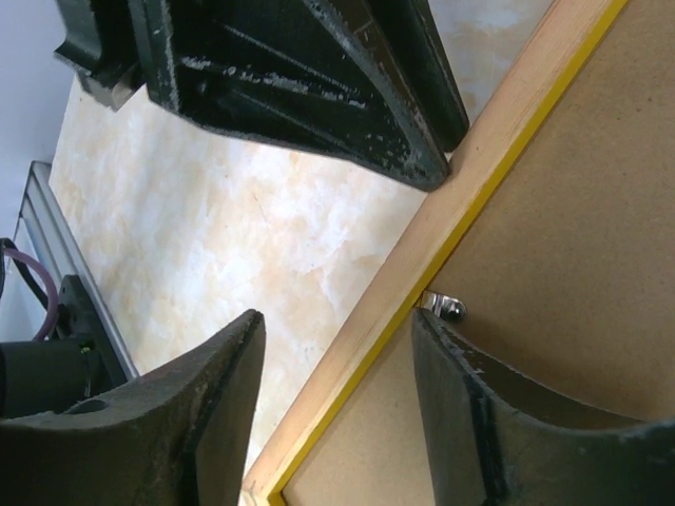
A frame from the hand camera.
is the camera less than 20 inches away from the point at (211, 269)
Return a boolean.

True

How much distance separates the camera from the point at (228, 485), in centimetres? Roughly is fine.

10

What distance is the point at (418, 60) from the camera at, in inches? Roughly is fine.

5

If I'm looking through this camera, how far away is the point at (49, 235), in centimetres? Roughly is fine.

48

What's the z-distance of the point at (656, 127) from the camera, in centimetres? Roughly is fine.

11

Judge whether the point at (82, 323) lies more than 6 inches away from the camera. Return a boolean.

True

